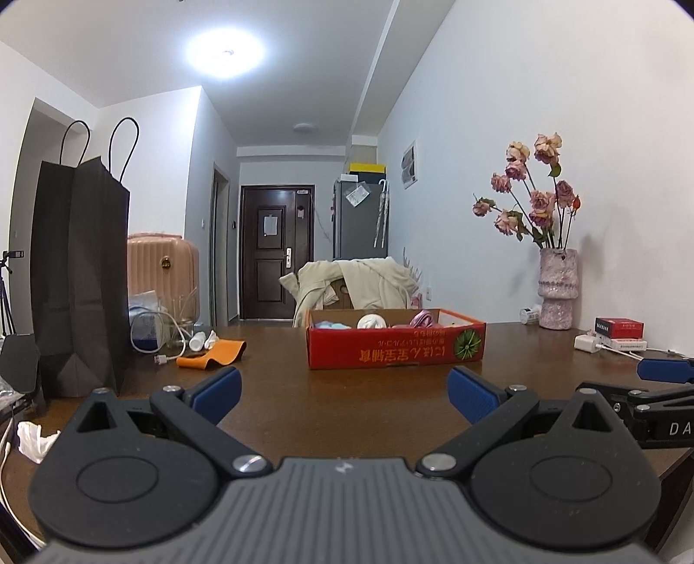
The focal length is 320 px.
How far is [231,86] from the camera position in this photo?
2.706 meters

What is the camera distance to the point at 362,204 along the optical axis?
10.891 ft

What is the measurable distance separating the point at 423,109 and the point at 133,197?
107.56 inches

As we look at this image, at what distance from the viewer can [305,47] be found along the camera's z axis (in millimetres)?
2144

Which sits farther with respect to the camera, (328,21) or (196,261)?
(328,21)

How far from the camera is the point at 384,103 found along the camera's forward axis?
9.620 feet

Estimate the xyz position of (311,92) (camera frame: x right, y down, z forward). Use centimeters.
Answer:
(-37.0, -209.5, 296.1)

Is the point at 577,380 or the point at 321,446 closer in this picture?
the point at 321,446

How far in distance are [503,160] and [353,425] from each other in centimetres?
130.0

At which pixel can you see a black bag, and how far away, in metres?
[80,282], 0.319 metres

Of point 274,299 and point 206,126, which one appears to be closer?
point 206,126

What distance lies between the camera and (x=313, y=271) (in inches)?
56.33

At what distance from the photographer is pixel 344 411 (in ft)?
1.229

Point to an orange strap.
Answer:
[214,354]

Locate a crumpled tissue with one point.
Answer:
[33, 435]

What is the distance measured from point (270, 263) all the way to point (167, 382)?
4.712 m

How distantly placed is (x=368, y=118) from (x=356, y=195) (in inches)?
38.93

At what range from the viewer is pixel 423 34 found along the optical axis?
172.6 centimetres

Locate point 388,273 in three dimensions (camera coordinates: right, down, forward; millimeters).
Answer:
(185, -74, 1432)

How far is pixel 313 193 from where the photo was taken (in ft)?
16.332

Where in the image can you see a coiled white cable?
(152,336)

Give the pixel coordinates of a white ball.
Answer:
[371, 321]
